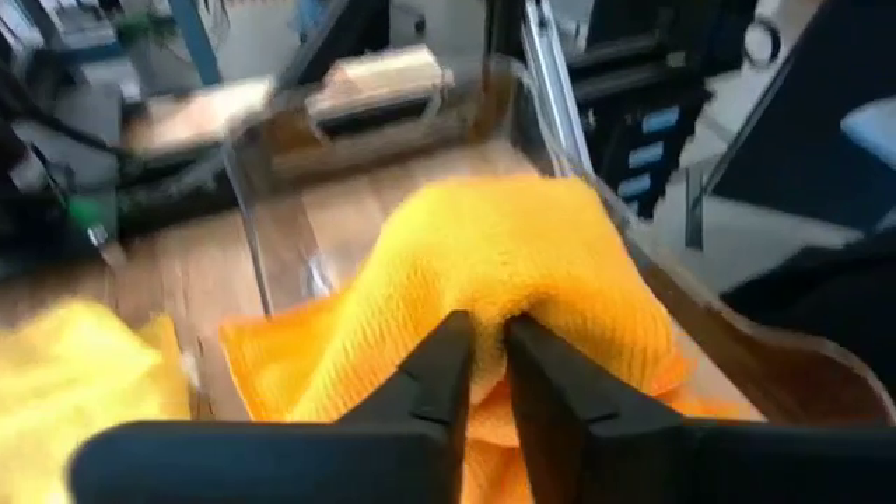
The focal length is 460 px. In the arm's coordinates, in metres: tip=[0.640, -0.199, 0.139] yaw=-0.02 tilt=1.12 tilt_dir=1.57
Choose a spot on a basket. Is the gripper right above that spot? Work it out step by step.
Basket: at (268, 238)
Spot straight below the gripper: (493, 335)
Gap right in the image ≈ -0.139 m
Gap up in the image ≈ 0.160 m
Image right, in the arm's axes = (cos(yaw), sin(yaw)) = (cos(-0.02), sin(-0.02)) = (1.000, -0.020)
Image up, in the arm's axes = (-sin(yaw), cos(yaw)) = (0.020, 1.000)
Move = gap right × image right + gap up × image up = -0.139 × (1.000, -0.020) + 0.160 × (0.020, 1.000) = (-0.136, 0.163) m
Goal = tip + move = (0.640, -0.199) + (-0.136, 0.163) = (0.504, -0.036) m
Distance to move = √((-0.136)² + 0.163²) = 0.212 m
Lined up (within 0.02 m)? 0.212 ≥ 0.02, so no
